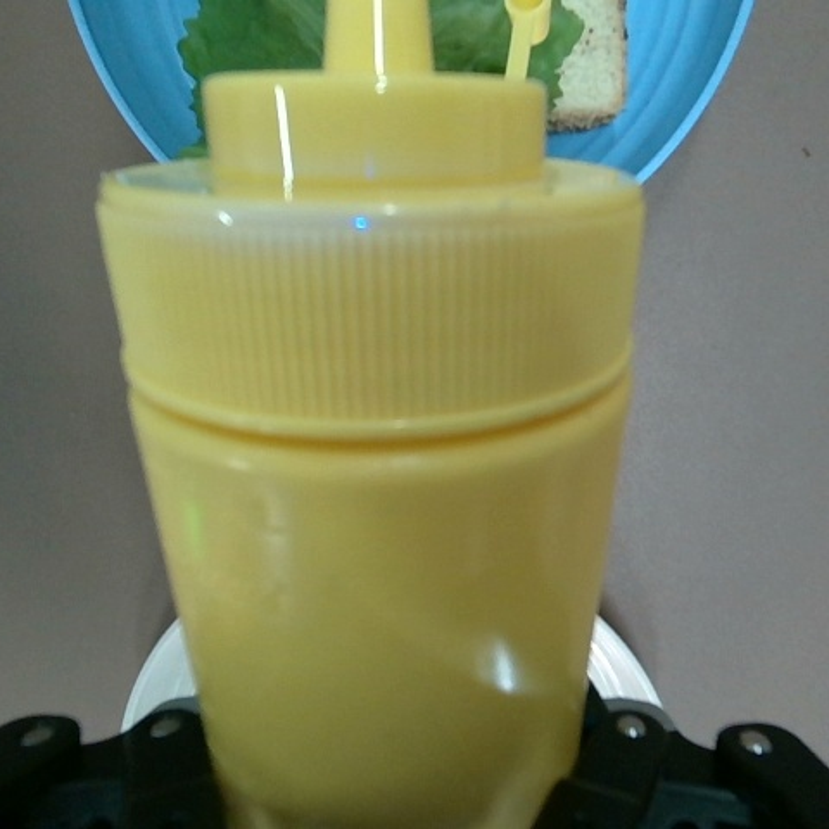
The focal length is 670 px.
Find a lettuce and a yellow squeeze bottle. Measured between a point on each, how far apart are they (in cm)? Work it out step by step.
Lettuce: pixel (234, 33), depth ≈ 18.8 cm
Yellow squeeze bottle: pixel (375, 301), depth ≈ 6.4 cm
Gap in the image plane ≈ 11.4 cm
Depth gap = 18.8 - 6.4 = 12.4 cm
Straight-line distance = √(gap in the image plane² + depth gap²) = √(11.4² + 12.4²) = 16.8 cm
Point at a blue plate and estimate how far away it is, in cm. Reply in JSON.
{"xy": [683, 44], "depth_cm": 19.4}
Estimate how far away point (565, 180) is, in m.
0.09
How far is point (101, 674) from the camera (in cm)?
25.7
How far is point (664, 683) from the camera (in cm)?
25.2
